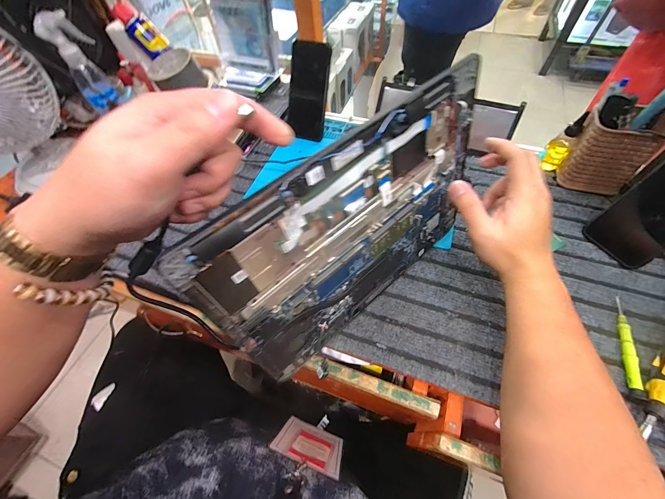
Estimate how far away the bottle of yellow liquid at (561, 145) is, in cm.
46.1
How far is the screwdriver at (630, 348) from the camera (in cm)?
33.2
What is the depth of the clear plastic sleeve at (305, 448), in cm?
40.6
